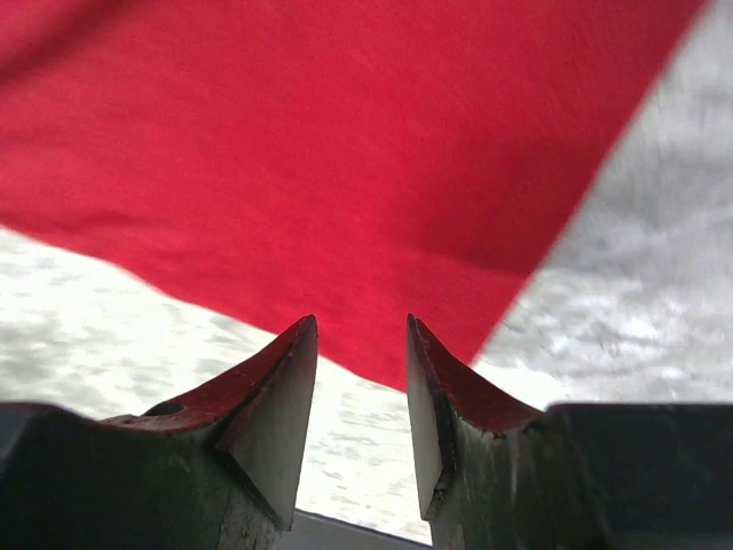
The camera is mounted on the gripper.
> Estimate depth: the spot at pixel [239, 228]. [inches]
7.7
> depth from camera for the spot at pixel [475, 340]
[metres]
0.197
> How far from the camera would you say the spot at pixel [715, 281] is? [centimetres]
15.5
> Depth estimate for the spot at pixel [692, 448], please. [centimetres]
3.2
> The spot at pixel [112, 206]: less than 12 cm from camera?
no
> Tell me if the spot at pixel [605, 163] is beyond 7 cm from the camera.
yes
